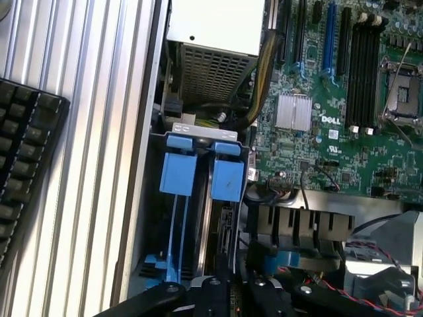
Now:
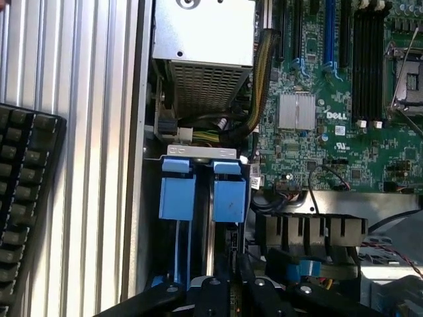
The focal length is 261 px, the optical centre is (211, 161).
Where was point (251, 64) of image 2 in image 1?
[257, 55]
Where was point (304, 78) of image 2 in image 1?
[302, 82]
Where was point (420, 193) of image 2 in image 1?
[405, 201]
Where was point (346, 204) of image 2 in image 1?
[335, 205]
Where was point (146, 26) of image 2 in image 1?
[163, 9]
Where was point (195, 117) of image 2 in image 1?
[199, 105]
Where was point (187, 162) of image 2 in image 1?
[190, 140]
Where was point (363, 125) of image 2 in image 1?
[355, 131]
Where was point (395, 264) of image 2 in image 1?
[378, 261]
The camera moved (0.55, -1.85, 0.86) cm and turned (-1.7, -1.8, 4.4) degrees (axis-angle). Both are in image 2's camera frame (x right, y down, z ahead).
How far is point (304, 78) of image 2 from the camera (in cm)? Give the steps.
Same point in image 1: (302, 82)
Lens distortion: small
Corrected for the turn = (302, 82) rotated by (1.7, 1.8, -4.4) degrees = (305, 65)
Shift in y = 65 - 78 = -13 px
Pixels from centre = 65 - 161 = -96 px
Depth = (focal length * move down - pixels from centre * move ahead) / shift = (261 * (-1.85) - (-96) * 0.86) / (-13) = (-482.85 - (-82.56)) / (-13) = -400.29 / (-13) = 30.8 cm
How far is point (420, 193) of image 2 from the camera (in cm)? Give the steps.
Same point in image 1: (405, 201)
Lens distortion: small
Corrected for the turn = (405, 201) rotated by (1.7, 1.8, -4.4) degrees = (420, 178)
Shift in y = 178 - 193 = -15 px
Pixels from centre = 178 - 161 = 17 px
Depth = (focal length * move down - pixels from centre * move ahead) / shift = (261 * (-1.85) - 17 * 0.86) / (-15) = (-482.85 - 14.62) / (-15) = -497.47 / (-15) = 33.2 cm
